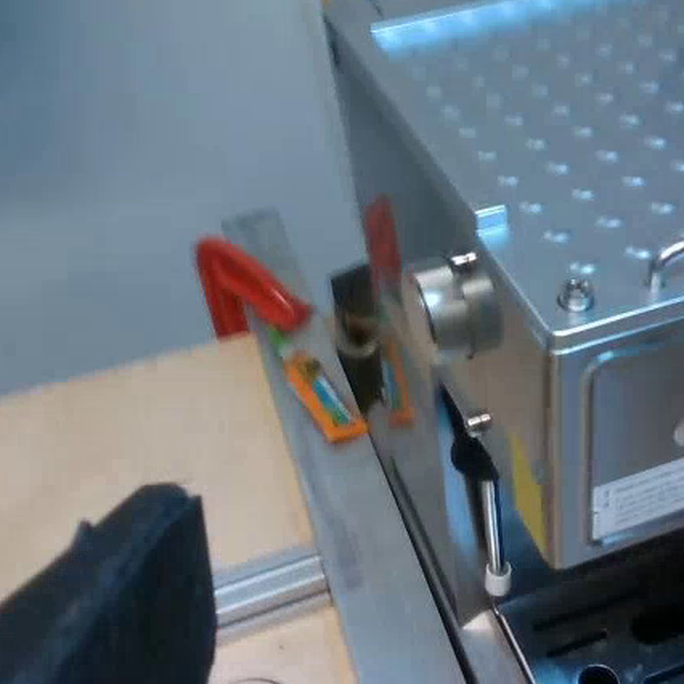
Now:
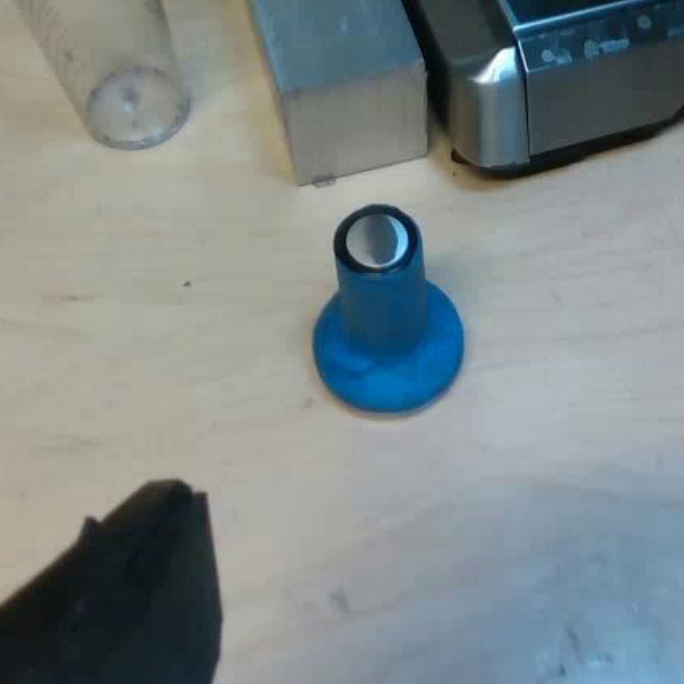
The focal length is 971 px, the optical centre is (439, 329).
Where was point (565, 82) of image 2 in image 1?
out of view
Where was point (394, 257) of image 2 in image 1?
out of view
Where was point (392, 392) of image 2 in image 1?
out of view
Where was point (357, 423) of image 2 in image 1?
out of view
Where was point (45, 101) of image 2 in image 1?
out of view
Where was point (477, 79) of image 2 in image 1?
out of view
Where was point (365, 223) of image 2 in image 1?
out of view
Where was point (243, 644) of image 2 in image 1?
out of view
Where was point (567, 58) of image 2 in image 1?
out of view
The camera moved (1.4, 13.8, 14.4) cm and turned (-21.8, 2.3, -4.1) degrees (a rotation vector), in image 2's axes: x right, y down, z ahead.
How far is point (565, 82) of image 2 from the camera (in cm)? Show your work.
Same point in image 1: out of view, so can't triangulate
Estimated depth ≈ 33.2 cm
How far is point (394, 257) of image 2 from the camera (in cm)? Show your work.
Same point in image 1: out of view, so can't triangulate
Estimated depth ≈ 27.0 cm
